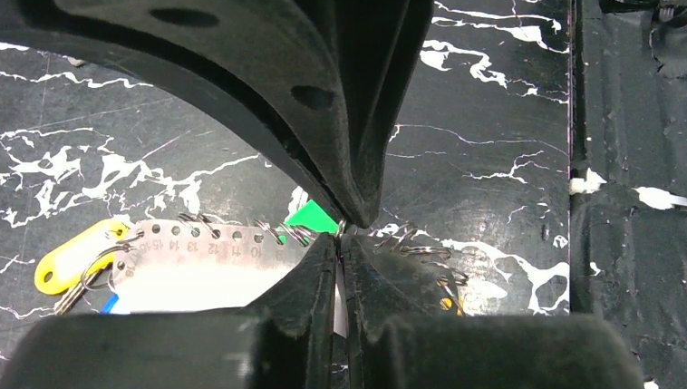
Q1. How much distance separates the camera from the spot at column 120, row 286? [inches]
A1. roughly 7.0 inches

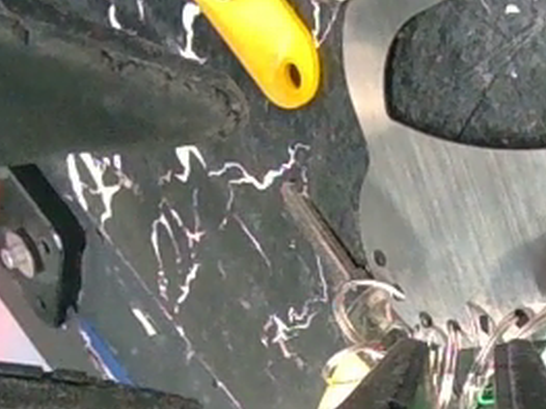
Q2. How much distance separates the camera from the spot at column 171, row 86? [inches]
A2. roughly 6.8 inches

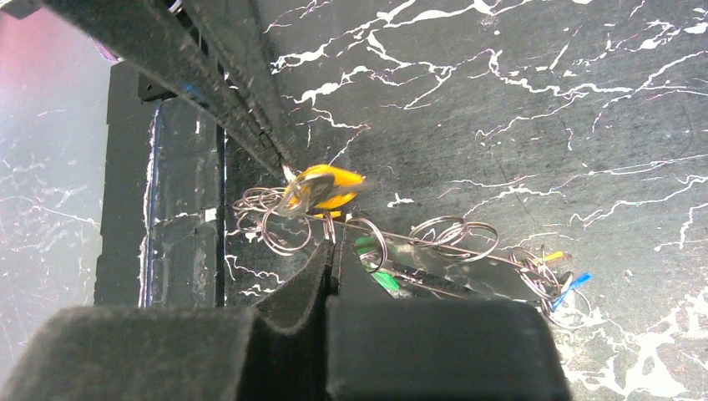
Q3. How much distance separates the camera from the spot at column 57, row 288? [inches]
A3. roughly 12.2 inches

